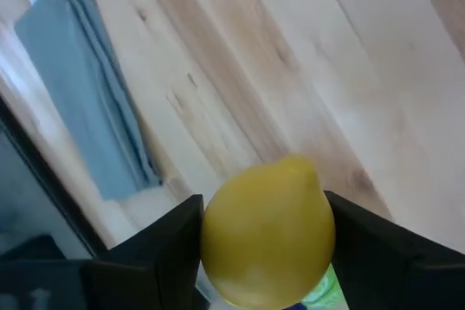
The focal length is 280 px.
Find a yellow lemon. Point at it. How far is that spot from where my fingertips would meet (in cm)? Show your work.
Where the fingertips would meet: pixel (260, 205), depth ≈ 11.0 cm
Yellow lemon: pixel (269, 232), depth ≈ 7.8 cm
Forward = object depth - fingertip depth = 7.8 - 11.0 = -3.2 cm
Right of the fingertips ≈ 0.0 cm
Down from the fingertips ≈ 0.2 cm
Straight-line distance = √(forward² + right² + down²) = √((-3.2)² + 0.0² + 0.2²) = 3.2 cm
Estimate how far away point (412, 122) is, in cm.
20.4
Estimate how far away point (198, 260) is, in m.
0.09
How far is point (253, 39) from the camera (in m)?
0.23
